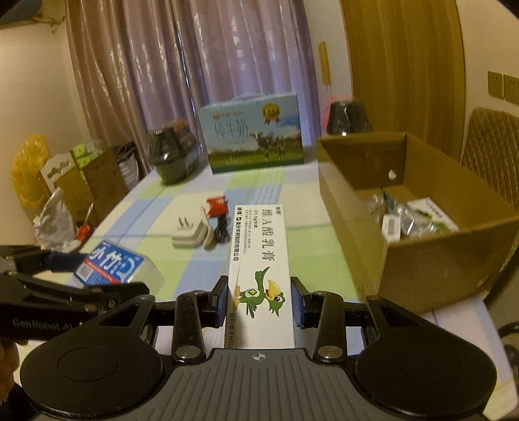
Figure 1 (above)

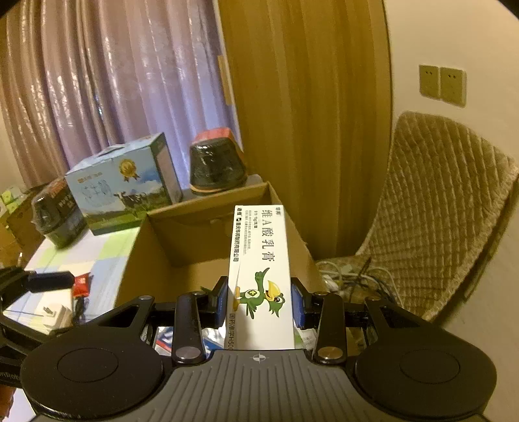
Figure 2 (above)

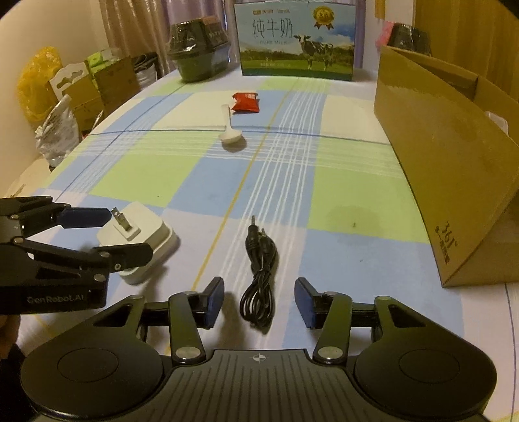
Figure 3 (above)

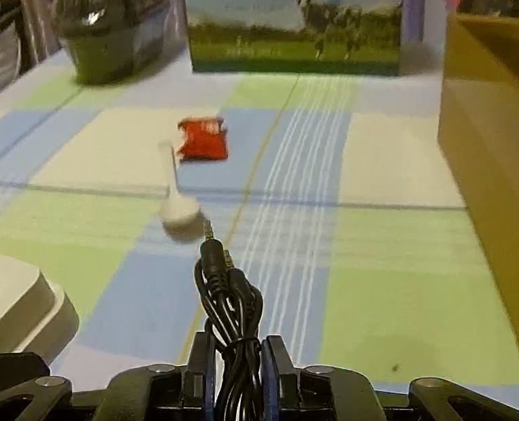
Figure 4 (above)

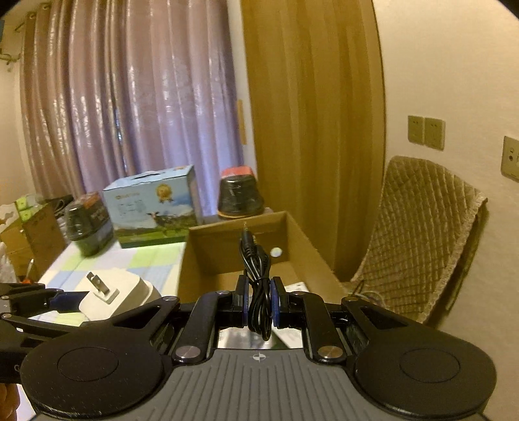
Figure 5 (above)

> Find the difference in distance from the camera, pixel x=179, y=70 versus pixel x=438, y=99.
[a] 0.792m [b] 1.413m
a
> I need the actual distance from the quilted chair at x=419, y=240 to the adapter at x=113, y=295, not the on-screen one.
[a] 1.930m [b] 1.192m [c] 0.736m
c
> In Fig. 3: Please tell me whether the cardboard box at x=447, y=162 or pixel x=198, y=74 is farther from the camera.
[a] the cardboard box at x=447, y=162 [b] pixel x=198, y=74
b
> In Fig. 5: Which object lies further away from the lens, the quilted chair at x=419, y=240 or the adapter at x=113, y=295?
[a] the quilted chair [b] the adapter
a
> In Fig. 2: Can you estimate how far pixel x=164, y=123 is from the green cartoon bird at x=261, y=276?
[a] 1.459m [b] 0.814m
a
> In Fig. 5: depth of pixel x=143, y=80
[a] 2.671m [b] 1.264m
b
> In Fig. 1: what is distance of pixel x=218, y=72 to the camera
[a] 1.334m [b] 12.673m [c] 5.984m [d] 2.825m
a
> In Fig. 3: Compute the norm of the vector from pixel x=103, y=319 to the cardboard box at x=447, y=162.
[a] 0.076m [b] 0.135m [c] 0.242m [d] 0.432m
c
